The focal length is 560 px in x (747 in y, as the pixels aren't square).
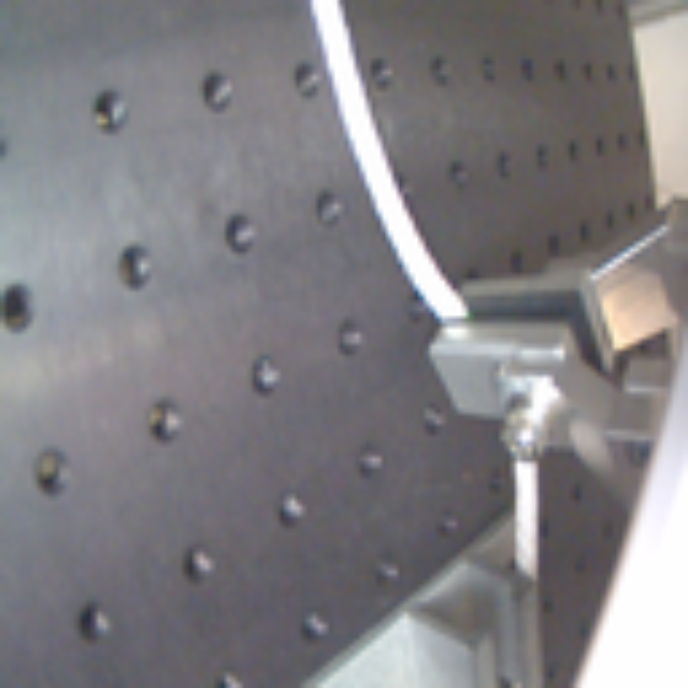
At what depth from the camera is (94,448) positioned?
0.10 m

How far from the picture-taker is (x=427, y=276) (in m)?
0.13

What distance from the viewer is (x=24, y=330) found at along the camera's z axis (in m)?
0.09

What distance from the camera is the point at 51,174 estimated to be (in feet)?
0.30

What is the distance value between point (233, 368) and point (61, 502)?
40 mm

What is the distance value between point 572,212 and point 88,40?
0.543 ft

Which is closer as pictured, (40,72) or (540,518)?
(40,72)

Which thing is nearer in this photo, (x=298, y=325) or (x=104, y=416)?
(x=104, y=416)

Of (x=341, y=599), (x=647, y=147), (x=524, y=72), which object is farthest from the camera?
(x=647, y=147)

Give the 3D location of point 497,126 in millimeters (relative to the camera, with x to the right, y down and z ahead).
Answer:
(49, -50, 165)

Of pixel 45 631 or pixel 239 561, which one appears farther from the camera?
pixel 239 561

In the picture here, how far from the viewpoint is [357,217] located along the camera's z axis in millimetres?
133

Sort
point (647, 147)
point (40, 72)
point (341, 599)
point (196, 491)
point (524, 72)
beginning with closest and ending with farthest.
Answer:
point (40, 72), point (196, 491), point (341, 599), point (524, 72), point (647, 147)

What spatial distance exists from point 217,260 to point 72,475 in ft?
0.14

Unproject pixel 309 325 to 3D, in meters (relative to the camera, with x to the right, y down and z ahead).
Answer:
(-0.007, -0.003, 0.125)

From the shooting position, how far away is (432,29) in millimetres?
148

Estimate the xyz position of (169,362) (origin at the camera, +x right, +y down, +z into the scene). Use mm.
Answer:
(-33, 3, 106)

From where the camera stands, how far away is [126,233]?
0.10 meters

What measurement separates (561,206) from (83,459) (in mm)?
165

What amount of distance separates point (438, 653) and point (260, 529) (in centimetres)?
5.9

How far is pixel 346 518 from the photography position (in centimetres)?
13.3

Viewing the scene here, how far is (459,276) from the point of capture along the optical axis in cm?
15.5

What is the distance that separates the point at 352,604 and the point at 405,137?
0.296 ft
